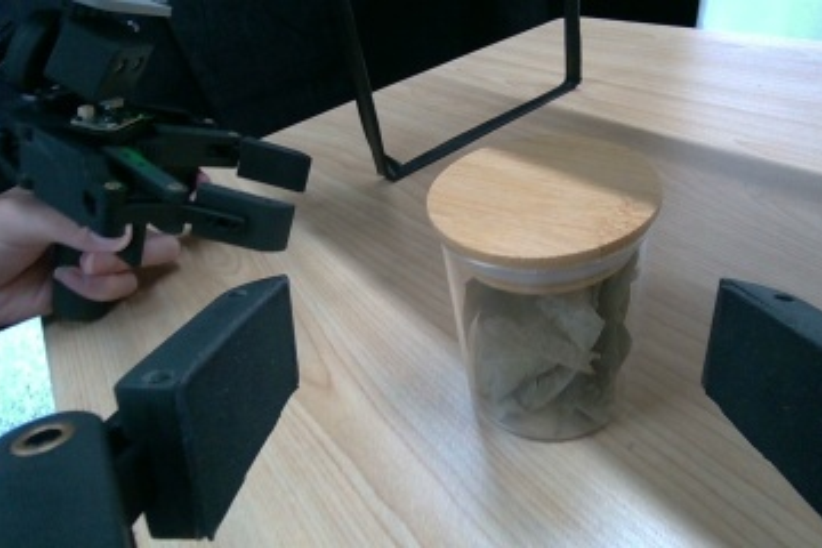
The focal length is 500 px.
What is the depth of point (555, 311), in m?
0.14
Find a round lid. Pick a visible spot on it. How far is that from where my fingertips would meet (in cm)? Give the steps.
Where the fingertips would meet: pixel (494, 311), depth ≈ 11.2 cm
Round lid: pixel (542, 202), depth ≈ 13.8 cm
Ahead = object depth − fingertip depth = 13.8 − 11.2 = 2.6 cm
Right of the fingertips ≈ 1.5 cm
Down from the fingertips ≈ -2.9 cm
Straight-line distance = √(ahead² + right² + down²) = √(2.6² + 1.5² + (-2.9)²) = 4.2 cm
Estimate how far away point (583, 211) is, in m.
0.13
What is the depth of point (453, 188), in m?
0.15
